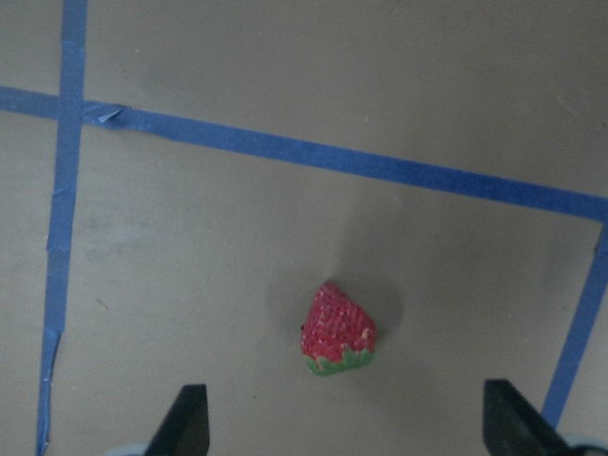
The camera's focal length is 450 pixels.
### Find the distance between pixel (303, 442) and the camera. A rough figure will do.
About 22 cm

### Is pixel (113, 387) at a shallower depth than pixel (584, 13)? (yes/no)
No

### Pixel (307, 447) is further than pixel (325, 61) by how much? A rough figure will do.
About 4 cm

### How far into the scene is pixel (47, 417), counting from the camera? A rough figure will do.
About 22 cm

